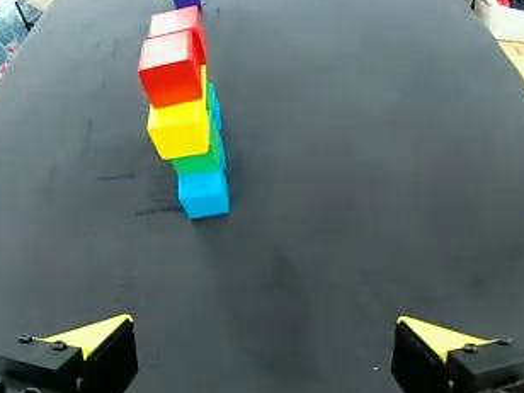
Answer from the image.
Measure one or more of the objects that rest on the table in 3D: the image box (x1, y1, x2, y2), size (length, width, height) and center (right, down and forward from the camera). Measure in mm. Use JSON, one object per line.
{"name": "blue block", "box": [179, 172, 230, 219], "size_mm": [33, 17, 33], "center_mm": [-39, 1, 252]}

